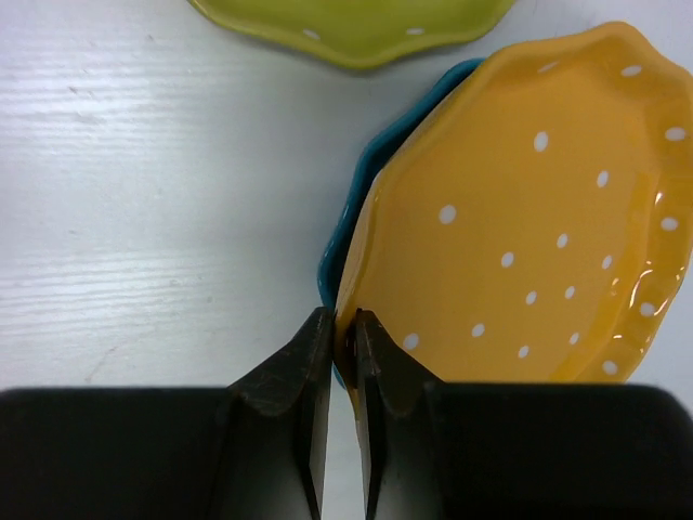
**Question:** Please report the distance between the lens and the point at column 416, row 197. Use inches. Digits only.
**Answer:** 5.8

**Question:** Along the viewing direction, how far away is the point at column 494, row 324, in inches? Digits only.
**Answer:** 7.1

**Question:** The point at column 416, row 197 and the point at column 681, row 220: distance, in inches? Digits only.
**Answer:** 5.7

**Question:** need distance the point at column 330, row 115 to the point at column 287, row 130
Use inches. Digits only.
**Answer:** 0.8

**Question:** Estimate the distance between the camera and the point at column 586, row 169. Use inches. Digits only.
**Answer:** 7.2

